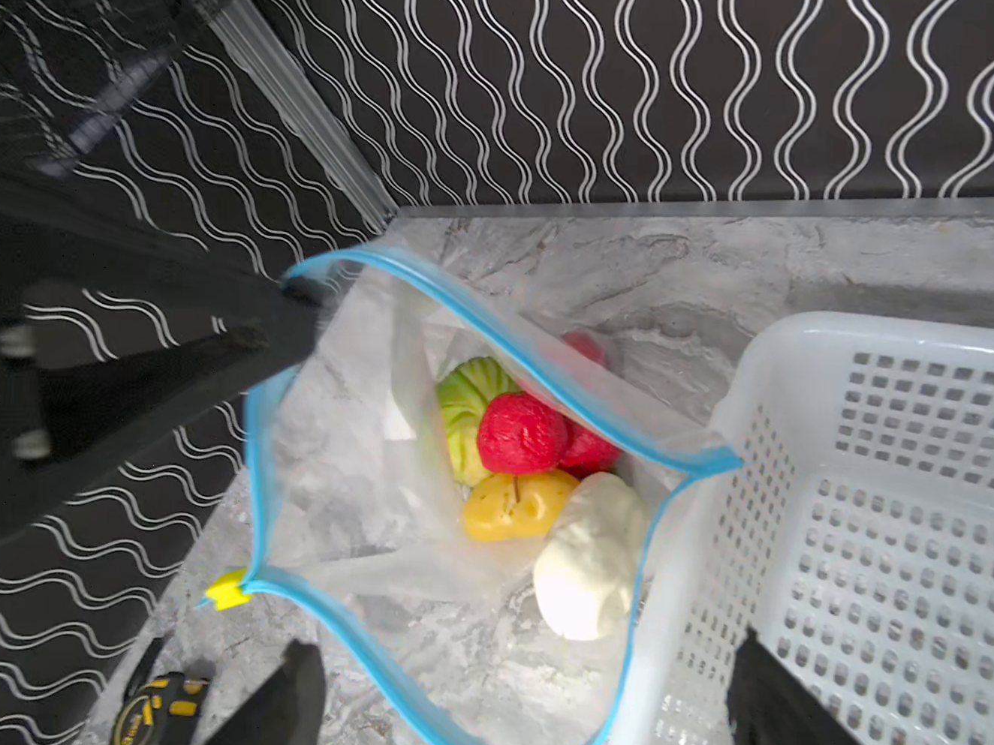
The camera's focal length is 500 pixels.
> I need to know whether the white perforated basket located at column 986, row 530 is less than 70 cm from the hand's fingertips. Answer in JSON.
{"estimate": true}
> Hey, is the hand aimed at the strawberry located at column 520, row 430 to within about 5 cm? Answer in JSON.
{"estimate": false}
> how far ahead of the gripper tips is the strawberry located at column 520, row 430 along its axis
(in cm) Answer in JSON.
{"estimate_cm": 20.8}
